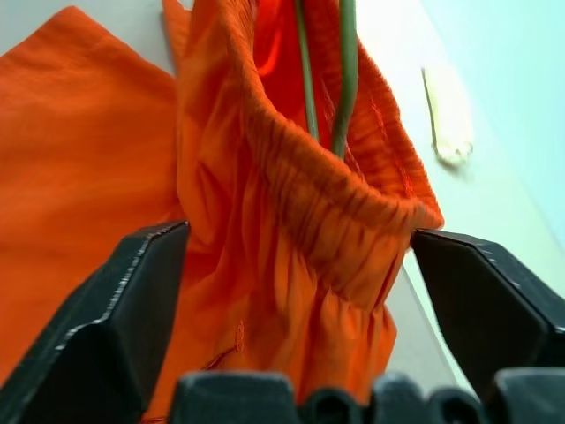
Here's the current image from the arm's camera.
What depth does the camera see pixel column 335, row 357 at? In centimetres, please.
That's 9.8 centimetres.
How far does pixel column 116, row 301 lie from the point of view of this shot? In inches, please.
Roughly 2.4 inches from the viewpoint.
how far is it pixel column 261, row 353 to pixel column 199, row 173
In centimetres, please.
Close to 8.0 centimetres.
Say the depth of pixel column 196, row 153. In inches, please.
6.0 inches.
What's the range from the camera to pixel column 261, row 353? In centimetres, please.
Estimated at 10.7 centimetres.
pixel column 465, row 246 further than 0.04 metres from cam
Yes.
